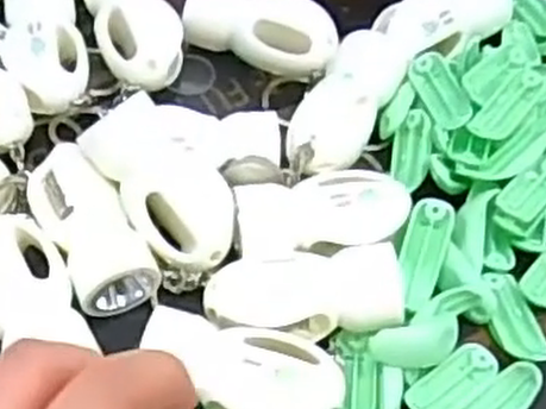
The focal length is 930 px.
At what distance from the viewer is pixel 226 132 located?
14.09 inches

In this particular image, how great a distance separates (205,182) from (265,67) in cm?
8.5

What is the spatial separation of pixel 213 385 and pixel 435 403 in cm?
7.8

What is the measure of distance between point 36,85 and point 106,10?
0.05 meters

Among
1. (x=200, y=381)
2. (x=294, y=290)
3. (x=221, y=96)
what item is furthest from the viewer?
(x=221, y=96)

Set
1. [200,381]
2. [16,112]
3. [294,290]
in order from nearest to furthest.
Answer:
1. [200,381]
2. [294,290]
3. [16,112]

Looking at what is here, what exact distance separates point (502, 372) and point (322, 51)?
152 millimetres

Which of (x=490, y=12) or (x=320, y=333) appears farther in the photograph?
(x=490, y=12)

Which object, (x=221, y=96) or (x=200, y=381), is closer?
(x=200, y=381)

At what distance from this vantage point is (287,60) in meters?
0.40

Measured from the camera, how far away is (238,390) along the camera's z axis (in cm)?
29.2

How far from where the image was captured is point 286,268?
1.075ft

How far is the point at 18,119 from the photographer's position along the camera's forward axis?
0.36 m

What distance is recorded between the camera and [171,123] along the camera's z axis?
0.35 metres

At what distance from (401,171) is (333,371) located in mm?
106

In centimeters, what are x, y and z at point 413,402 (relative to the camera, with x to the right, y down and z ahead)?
(4.7, 6.7, 31.5)

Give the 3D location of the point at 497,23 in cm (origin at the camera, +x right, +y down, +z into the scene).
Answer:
(9.8, -7.9, 41.7)

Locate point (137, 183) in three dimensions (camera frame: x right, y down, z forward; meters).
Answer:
(-0.048, -0.007, 0.330)

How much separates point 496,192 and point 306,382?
11.2cm

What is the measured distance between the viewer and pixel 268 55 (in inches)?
15.59

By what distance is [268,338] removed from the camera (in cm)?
30.6

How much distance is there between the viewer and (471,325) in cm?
34.3

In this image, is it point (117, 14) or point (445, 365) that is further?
point (117, 14)
